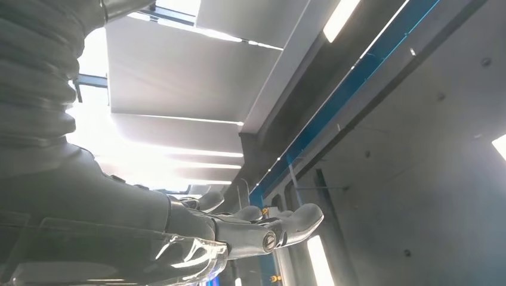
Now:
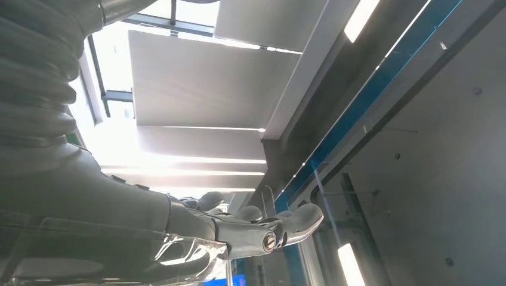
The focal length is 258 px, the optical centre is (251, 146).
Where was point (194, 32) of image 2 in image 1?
[174, 20]
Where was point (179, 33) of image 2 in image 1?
[159, 19]
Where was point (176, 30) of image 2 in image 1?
[156, 15]
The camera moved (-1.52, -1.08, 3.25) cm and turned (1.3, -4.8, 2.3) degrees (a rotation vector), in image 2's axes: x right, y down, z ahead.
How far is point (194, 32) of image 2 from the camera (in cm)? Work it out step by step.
Same point in image 1: (174, 20)
Lens distortion: small
Without the rotation = (174, 20) rotated by (-1.3, 4.8, -2.3) degrees = (193, 32)
Shift in x = 193 - 194 = -1 px, too small to triangulate
Estimated depth ~ 356.7 cm
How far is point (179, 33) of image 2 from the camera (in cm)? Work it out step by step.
Same point in image 1: (159, 19)
Lens distortion: small
Without the rotation = (159, 19) rotated by (-1.3, 4.8, -2.3) degrees = (179, 33)
Shift in x = 179 - 179 = 0 px, too small to triangulate
Estimated depth ~ 354.0 cm
